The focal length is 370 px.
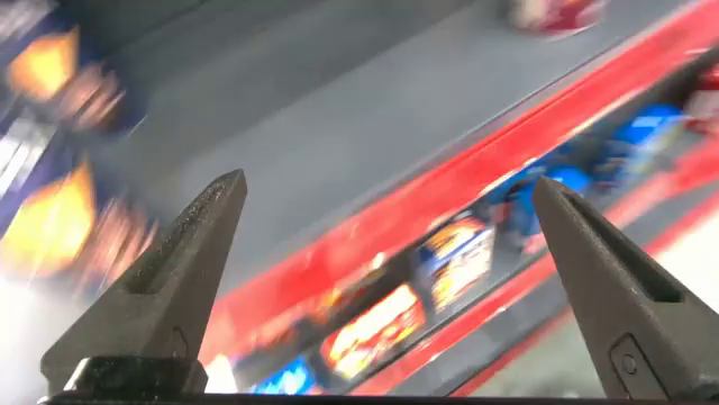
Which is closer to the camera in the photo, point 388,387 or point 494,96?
point 494,96

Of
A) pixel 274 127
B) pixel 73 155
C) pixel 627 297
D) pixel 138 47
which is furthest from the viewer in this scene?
pixel 138 47

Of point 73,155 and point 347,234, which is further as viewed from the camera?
point 347,234

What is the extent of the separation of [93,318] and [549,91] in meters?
0.311

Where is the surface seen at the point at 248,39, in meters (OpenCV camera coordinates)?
(-0.121, -0.184, 0.402)

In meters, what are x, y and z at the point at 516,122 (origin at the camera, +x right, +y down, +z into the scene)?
(0.117, -0.063, 0.272)

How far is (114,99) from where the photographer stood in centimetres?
32.5

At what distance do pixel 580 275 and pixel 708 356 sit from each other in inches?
1.28

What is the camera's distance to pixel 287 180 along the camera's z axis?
27.8 cm

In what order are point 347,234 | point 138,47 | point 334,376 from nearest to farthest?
point 347,234
point 138,47
point 334,376

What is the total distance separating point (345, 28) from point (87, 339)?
380 millimetres

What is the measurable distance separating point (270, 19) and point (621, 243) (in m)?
0.429

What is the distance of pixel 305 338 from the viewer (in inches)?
23.85

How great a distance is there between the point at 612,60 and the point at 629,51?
0.019 meters

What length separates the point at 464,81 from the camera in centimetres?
30.4

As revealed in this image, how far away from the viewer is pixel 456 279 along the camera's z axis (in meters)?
0.538

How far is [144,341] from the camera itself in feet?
0.222

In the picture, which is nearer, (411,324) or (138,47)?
(138,47)

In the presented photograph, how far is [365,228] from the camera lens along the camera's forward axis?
0.833ft

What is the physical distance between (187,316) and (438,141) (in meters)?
0.224

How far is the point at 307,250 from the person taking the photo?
0.244m

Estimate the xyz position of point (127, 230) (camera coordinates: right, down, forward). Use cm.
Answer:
(-13.5, 1.3, 21.3)

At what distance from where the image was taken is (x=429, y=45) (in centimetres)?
33.9
